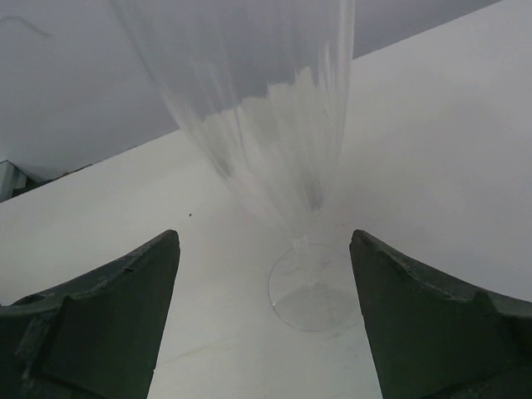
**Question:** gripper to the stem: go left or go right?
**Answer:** right

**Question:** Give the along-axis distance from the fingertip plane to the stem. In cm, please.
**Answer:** 2.6

